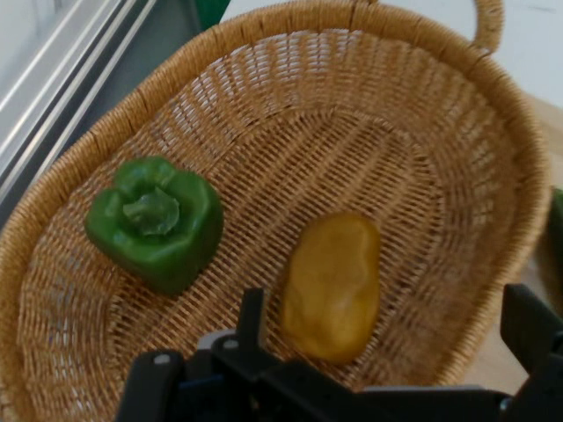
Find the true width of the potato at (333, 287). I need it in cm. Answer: Close to 5.4 centimeters.
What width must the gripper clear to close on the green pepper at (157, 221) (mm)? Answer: About 78 millimeters across.
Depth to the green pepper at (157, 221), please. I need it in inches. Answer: It's 12.1 inches away.
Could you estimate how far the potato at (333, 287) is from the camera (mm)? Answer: Maybe 296 millimeters.
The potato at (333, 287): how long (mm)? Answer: 88 millimeters or so.
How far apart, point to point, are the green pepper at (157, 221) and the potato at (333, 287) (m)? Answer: Best guess: 0.108 meters.
